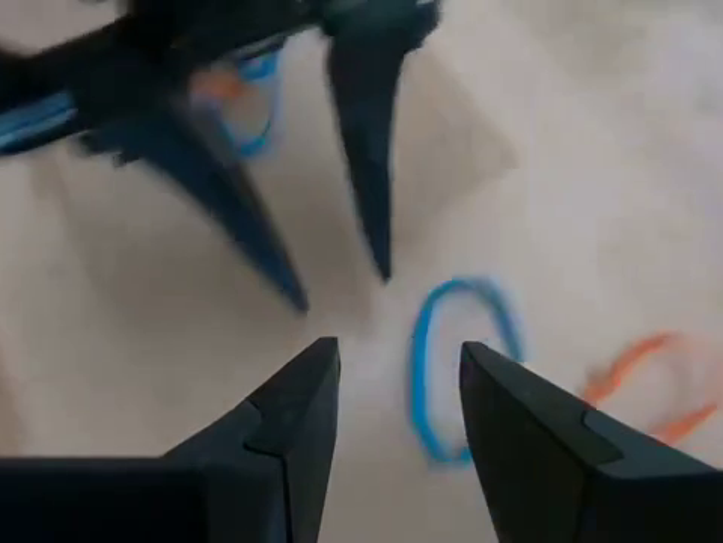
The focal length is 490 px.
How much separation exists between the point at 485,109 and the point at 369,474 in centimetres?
17.3

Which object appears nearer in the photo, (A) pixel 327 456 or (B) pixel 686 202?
(A) pixel 327 456

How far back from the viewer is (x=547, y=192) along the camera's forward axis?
0.22 m

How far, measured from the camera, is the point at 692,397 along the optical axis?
19.0 cm

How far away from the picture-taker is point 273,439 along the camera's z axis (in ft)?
0.20

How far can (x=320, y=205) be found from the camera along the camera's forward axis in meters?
0.22

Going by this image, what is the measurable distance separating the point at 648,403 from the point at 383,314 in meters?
0.11

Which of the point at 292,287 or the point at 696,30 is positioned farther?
the point at 696,30

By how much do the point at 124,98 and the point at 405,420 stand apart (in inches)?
5.57

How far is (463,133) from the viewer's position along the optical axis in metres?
0.23

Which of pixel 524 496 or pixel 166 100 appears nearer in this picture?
pixel 524 496

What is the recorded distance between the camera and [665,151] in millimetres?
230

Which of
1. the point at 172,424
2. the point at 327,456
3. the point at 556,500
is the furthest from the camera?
the point at 172,424

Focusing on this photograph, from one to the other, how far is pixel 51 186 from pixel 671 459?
9.69 inches

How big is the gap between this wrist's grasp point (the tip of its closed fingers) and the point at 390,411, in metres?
0.09

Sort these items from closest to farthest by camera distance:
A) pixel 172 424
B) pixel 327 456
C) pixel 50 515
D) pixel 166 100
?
1. pixel 50 515
2. pixel 327 456
3. pixel 166 100
4. pixel 172 424

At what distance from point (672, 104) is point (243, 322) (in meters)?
0.23

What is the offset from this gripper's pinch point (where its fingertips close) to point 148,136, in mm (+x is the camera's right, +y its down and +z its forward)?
(-65, -54, 17)

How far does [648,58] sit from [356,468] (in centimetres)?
24.4

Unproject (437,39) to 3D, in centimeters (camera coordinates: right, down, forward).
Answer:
(3.9, -11.9, 25.1)

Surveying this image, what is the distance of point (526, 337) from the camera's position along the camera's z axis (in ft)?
0.65

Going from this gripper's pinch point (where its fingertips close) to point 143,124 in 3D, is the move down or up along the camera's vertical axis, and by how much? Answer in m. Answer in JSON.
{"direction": "up", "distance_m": 0.056}

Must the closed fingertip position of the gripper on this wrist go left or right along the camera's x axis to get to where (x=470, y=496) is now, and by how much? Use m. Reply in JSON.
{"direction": "right", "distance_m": 0.030}

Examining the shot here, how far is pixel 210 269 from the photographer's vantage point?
0.676 ft

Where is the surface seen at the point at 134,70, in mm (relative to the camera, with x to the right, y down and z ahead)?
(-57, -51, 122)

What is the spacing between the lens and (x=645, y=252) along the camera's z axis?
212 millimetres

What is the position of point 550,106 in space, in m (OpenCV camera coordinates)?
(0.092, -0.080, 0.238)
